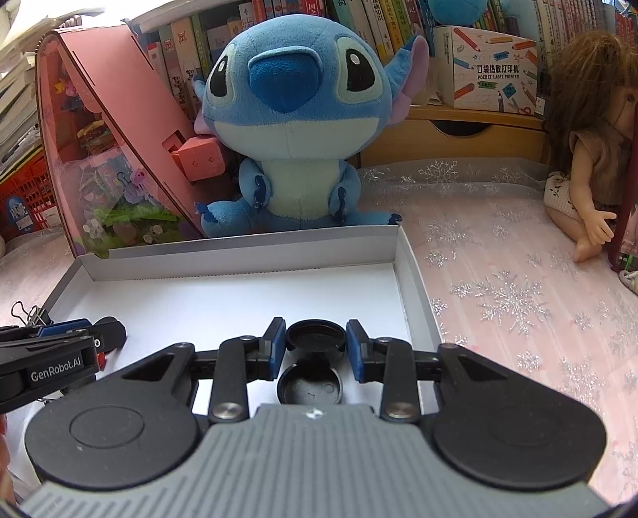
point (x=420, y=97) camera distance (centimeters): 27.9
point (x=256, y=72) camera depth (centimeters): 16.0
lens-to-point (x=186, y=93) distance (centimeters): 27.4
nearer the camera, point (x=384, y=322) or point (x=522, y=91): point (x=384, y=322)
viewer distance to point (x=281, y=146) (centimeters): 19.6
